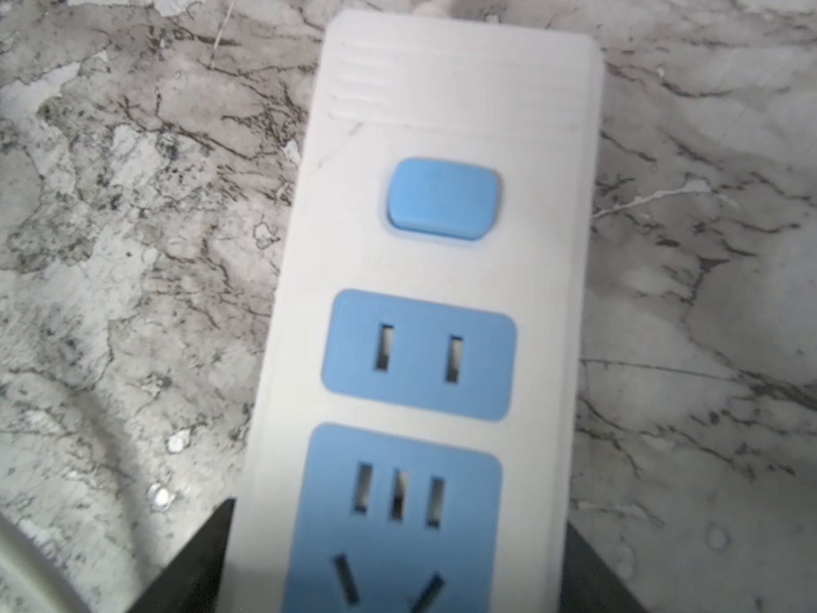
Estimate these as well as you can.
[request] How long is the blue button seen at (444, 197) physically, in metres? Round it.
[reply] 0.02
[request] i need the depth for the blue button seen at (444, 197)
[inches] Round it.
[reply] 3
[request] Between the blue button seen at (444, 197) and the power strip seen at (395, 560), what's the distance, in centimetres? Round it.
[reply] 6
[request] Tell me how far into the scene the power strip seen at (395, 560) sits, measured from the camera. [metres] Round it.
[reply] 0.06
